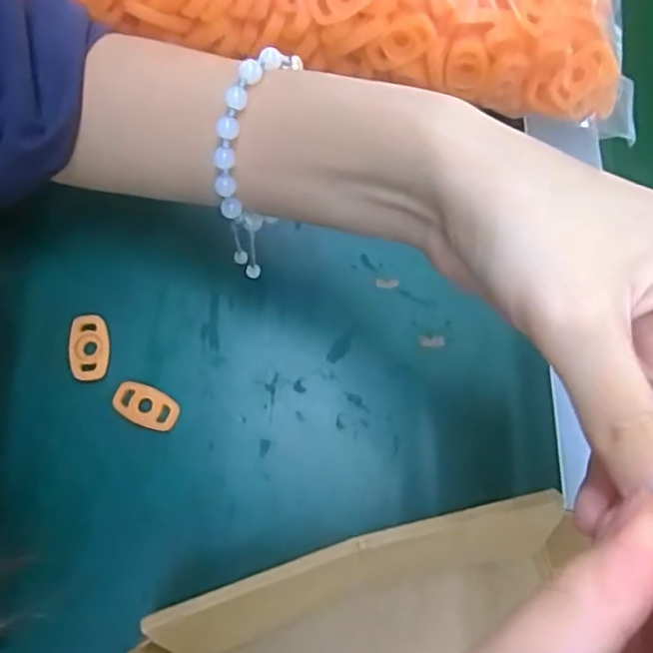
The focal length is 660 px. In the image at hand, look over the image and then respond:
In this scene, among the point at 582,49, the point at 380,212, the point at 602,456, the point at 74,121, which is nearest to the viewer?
the point at 602,456

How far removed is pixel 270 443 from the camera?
32.6 cm

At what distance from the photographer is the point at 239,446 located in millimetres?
324

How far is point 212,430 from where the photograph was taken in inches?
12.77

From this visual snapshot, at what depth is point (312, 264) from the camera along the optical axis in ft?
1.147

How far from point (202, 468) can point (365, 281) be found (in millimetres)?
126

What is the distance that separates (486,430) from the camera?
1.082 ft

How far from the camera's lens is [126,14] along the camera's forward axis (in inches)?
11.87

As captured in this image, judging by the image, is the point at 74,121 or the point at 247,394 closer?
the point at 74,121

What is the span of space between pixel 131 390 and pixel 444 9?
231 millimetres

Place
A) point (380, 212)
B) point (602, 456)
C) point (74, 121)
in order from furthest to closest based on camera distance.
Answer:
point (74, 121) → point (380, 212) → point (602, 456)

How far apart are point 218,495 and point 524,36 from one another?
9.99 inches

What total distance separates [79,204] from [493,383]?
0.753 ft

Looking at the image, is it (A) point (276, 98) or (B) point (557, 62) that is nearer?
(A) point (276, 98)

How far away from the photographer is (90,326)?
33.1 cm

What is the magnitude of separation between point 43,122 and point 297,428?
0.582ft

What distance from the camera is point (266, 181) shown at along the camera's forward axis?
24.0 cm

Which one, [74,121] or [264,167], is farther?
[74,121]

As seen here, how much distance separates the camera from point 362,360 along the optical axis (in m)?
0.340

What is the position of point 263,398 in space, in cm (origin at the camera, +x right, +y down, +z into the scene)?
(-3.2, 3.6, 33.2)

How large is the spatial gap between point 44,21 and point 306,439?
21.6 centimetres

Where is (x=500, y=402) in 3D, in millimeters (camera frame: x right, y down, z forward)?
(88, 39, 334)

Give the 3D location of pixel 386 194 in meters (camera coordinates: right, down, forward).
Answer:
(0.019, -0.042, 0.212)
